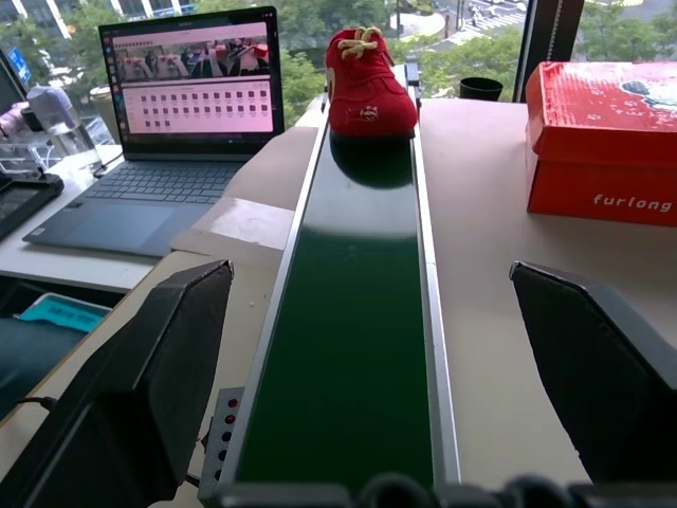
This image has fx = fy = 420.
Question: Where along the depth axis is point (x=272, y=326), counting from the camera? Use centimeters.
Answer: 22.8 cm

Question: How far does point (x=174, y=223) lie from the point of view of this shot? Use centimeters.
Answer: 57.2 cm

Question: Which is closer: the shoe seen at (x=367, y=86), point (x=127, y=332)?
Answer: point (x=127, y=332)

Question: How far is point (x=563, y=105) from the shoe seen at (x=367, y=86)? Use centimeters.
Answer: 16.8 cm

Question: Of point (x=312, y=211) and point (x=422, y=294), which is a longer way from the camera?
Answer: point (x=312, y=211)

Question: Which of point (x=563, y=105) or point (x=189, y=64) is the shorter distance from the camera?
Answer: point (x=563, y=105)

Question: Not the pixel distance, the real one: how far is point (x=127, y=332) from point (x=422, y=294)? Use centimeters.
Answer: 17.8 cm

